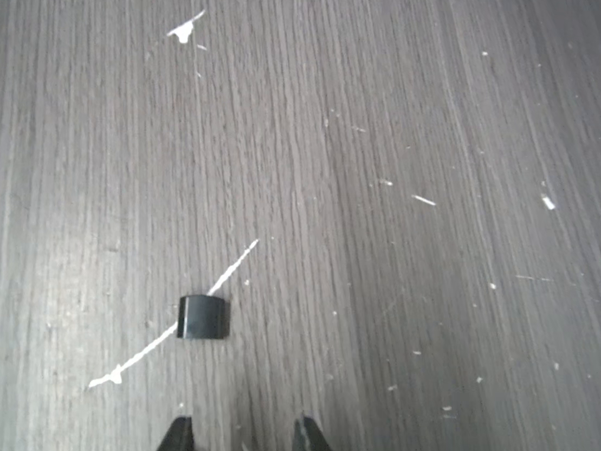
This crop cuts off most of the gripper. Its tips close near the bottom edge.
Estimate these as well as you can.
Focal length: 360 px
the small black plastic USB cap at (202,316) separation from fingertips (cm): 5
